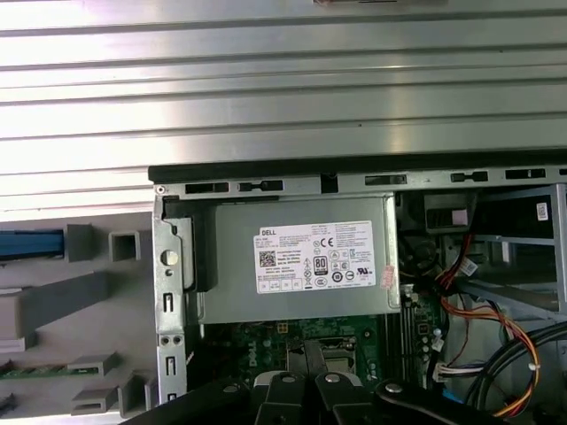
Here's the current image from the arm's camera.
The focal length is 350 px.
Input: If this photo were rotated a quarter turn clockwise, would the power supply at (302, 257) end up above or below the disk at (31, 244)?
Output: below
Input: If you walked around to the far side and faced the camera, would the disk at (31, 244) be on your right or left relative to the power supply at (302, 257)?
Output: right
